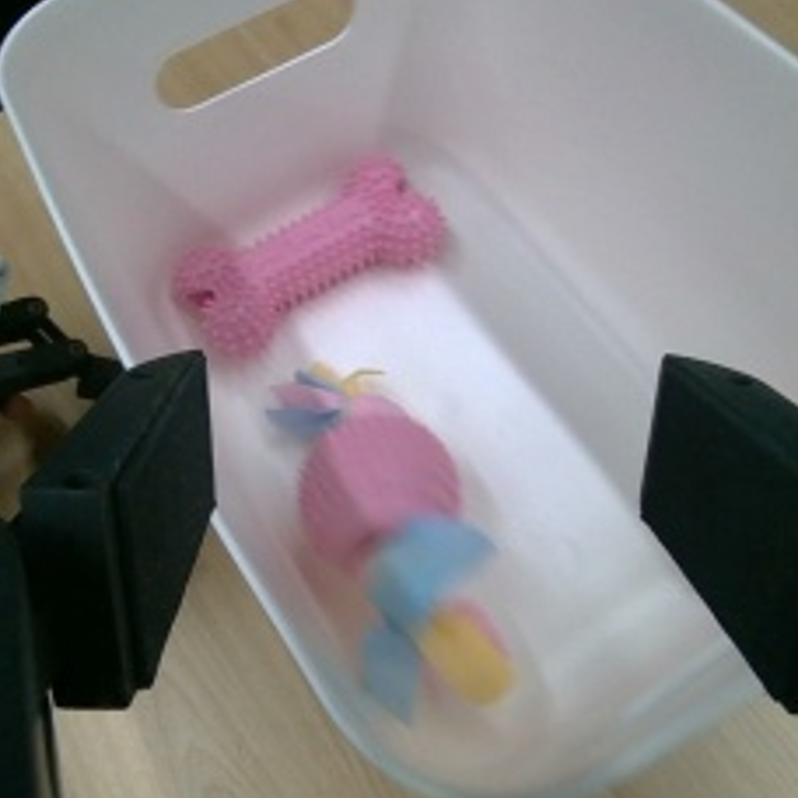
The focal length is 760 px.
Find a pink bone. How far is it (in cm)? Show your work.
Position in the image: (309, 257)
Edge pixels: (194, 319), (422, 196)
Span in the image = sqrt((422 - 194)^2 + (319 - 196)^2) = 259 px
True span: about 11.1 cm
Depth = focal length * true span / span in the image = 760 * 11.1 / 259 = 32.6 cm
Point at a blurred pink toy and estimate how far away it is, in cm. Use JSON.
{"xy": [386, 523], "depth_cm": 25.0}
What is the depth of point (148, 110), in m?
0.278
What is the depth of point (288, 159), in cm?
33.3
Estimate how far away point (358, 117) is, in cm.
33.7
